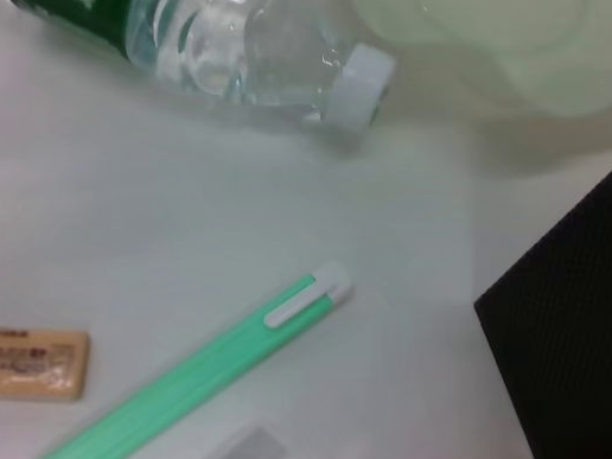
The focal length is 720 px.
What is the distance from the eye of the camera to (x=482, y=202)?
0.988 ft

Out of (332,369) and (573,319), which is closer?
(573,319)

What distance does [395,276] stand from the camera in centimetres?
28.2

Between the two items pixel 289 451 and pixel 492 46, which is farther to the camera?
pixel 492 46

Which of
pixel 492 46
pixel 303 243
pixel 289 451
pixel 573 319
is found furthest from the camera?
pixel 492 46

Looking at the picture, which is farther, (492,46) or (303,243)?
(492,46)

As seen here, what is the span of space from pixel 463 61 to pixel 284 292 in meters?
0.146

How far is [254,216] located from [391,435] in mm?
98

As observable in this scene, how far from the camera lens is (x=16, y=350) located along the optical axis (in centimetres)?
24.0

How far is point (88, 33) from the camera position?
28.2 cm

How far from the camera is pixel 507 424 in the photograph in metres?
0.262

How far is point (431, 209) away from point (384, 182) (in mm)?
22

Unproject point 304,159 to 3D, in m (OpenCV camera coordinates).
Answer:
(-0.001, -0.029, 0.300)

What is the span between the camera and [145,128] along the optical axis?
297mm

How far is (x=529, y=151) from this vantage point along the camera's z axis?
31.5cm

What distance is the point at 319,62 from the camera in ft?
0.902

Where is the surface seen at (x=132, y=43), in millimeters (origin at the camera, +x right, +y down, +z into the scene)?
(-66, -71, 274)

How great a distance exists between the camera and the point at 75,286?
0.867ft

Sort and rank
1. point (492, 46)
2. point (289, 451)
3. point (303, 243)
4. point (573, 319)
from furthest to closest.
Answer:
point (492, 46)
point (303, 243)
point (289, 451)
point (573, 319)

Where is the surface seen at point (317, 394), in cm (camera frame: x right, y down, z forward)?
(0.4, 5.9, 25.8)

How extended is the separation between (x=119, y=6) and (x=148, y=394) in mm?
141

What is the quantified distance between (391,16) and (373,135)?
0.067 metres

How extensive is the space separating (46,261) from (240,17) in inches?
4.55
